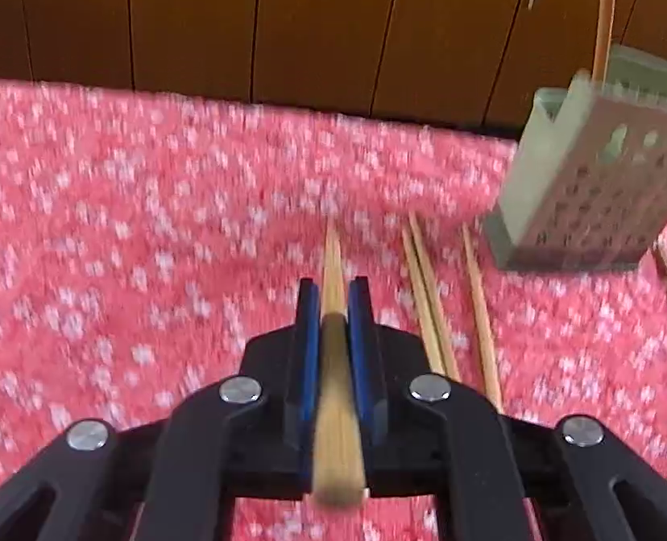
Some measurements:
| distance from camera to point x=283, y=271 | 12 inches |
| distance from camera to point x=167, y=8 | 48 inches |
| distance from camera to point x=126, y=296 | 11 inches |
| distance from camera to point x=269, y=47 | 53 inches |
